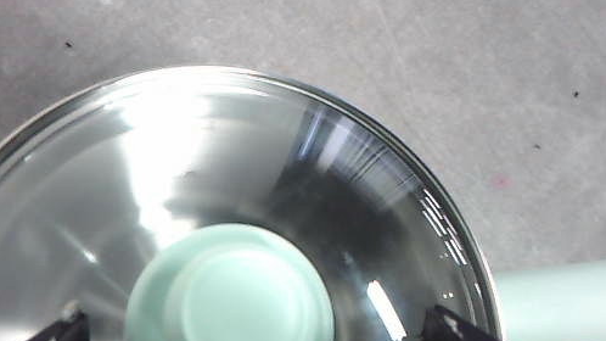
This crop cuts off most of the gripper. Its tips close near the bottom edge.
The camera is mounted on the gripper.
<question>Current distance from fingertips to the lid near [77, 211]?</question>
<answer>About 6.7 cm</answer>
